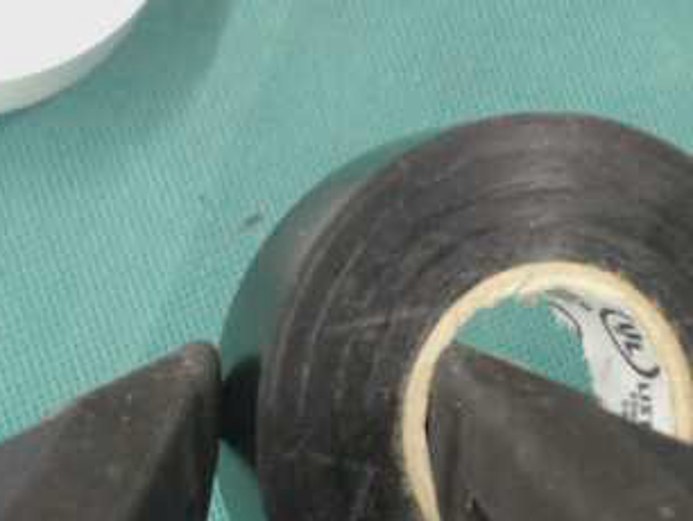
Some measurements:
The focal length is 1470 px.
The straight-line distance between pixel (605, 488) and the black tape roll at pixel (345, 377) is 4.9 centimetres.
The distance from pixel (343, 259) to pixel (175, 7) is 10.4 centimetres.
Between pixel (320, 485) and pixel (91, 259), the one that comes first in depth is pixel (320, 485).
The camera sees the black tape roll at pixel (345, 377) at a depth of 14.8 centimetres.
